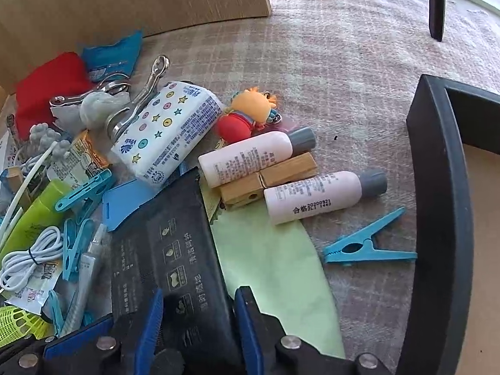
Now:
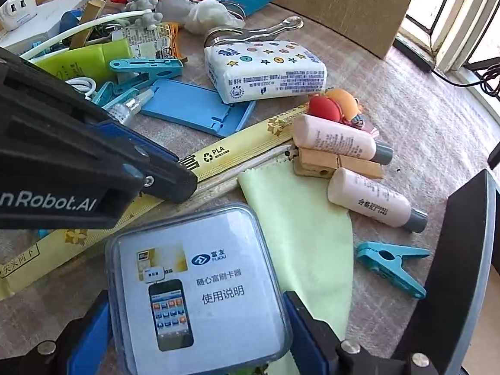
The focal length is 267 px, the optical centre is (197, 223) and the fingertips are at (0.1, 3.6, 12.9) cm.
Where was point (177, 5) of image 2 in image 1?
[70, 116]
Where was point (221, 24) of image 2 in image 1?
[110, 111]
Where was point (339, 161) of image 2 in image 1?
[261, 177]
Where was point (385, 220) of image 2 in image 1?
[337, 207]
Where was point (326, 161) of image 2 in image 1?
[250, 186]
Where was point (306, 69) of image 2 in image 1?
[195, 110]
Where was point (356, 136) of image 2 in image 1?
[258, 144]
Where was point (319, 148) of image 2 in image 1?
[228, 179]
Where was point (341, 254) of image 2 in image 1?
[307, 270]
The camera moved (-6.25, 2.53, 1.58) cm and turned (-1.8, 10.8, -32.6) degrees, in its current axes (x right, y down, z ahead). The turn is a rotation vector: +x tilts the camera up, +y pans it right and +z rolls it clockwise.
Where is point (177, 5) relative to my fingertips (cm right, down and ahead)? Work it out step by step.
Same point in image 1: (70, 116)
Lens distortion: large, but it mostly cancels out here
Corrected for the turn = (70, 116) rotated by (1.8, -10.8, 32.6) degrees = (95, 24)
Shift in x = 95 - 177 = -82 px
Pixels from centre = 95 - 197 = -102 px
Depth = (focal length * move right - pixels from centre * move ahead) / shift = (267 * (-6.25) - (-102) * 1.58) / (-82) = (-1668.75 - (-161.16)) / (-82) = -1507.59 / (-82) = 18.4 cm
Right of the camera ~ -1.9 cm
Down from the camera ~ -20.0 cm
From the fingertips = (right, down, depth) - fingertips = (-1.9, -20.0, 18.4) - (0.1, 3.6, 12.9) = (-2.0, -23.6, 5.5) cm
Between the fingers? no
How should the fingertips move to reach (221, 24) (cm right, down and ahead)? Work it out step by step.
Same point in image 1: (110, 111)
Lens distortion: too large to triangulate
Estimated depth ~ 16.7 cm
Right of the camera ~ 1.8 cm
Down from the camera ~ -15.6 cm
From the fingertips = (right, down, depth) - fingertips = (1.8, -15.6, 16.7) - (0.1, 3.6, 12.9) = (1.7, -19.2, 3.8) cm
Between the fingers? no
